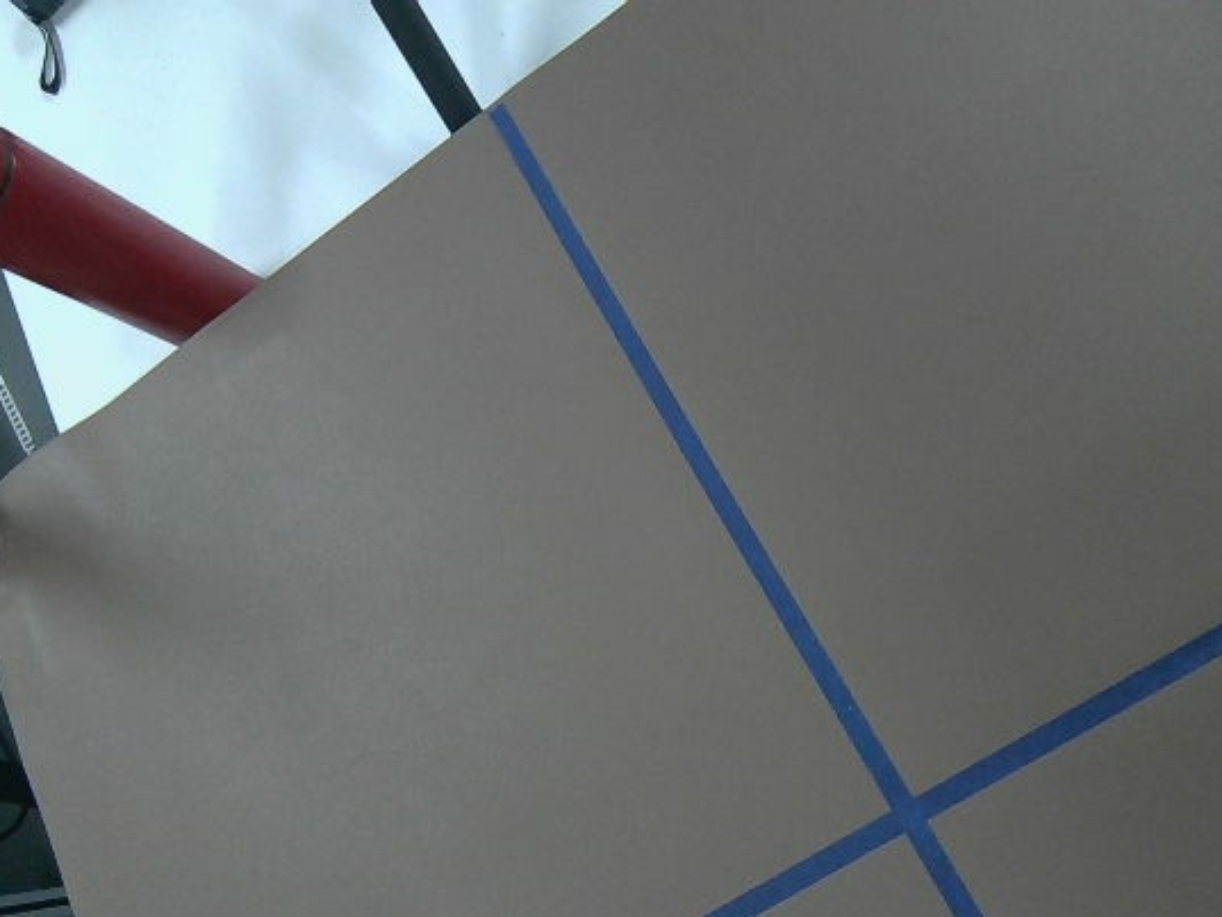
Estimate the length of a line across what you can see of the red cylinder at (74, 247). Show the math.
Real span ~ 5.8 cm
Opposite edges: (52, 287), (106, 192)
Span in pixels = sqrt((106 - 52)**2 + (287 - 192)**2) = 109 px
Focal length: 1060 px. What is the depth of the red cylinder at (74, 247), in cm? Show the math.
Depth = focal length * real span / span in pixels = 1060 * 5.8 / 109 = 56.4 cm
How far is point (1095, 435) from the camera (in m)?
0.424
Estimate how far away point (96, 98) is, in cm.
77.6
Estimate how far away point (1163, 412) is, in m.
0.417
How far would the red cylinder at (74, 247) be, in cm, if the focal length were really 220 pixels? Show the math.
Depth = focal length * real span / span in pixels = 220 * 5.8 / 109 = 11.7 cm
